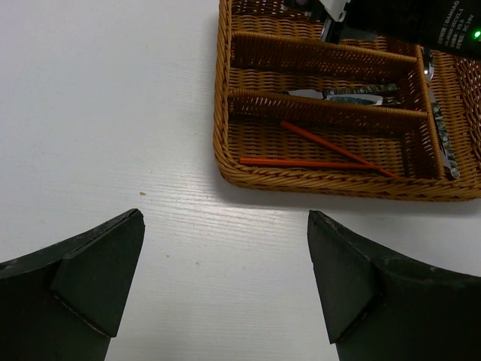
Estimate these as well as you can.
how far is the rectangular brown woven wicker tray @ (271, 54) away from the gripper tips 313 mm
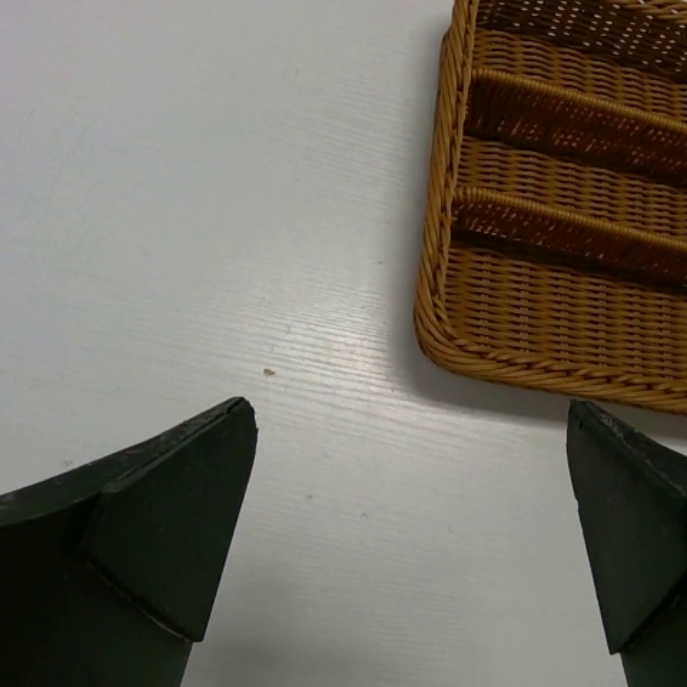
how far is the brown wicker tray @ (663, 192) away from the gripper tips 358 mm
